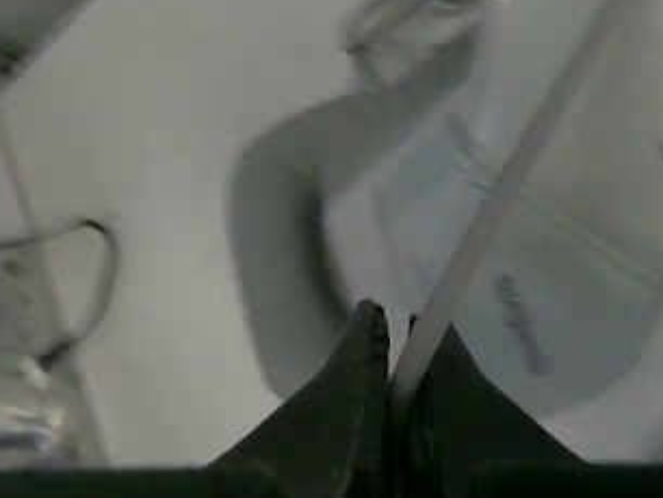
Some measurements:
[request] If I'm looking through this camera, how far away is the surface at (191, 107)?
Options: 959 millimeters | 575 millimeters | 2667 millimeters | 1600 millimeters
[reply] 575 millimeters
[request] When you look at this photo, can you tell me which of the two, the surface at (170, 379) or the surface at (341, 371), is positioned farther away from the camera that took it?
Options: the surface at (170, 379) | the surface at (341, 371)
[reply] the surface at (170, 379)
[request] How far away does the surface at (423, 356) sit from the point where this was shot?
Options: 235 millimeters | 112 millimeters
[reply] 112 millimeters
[request] How far back from the lens is the surface at (651, 139)?
Options: 743 millimeters | 396 millimeters | 112 millimeters | 211 millimeters
[reply] 396 millimeters
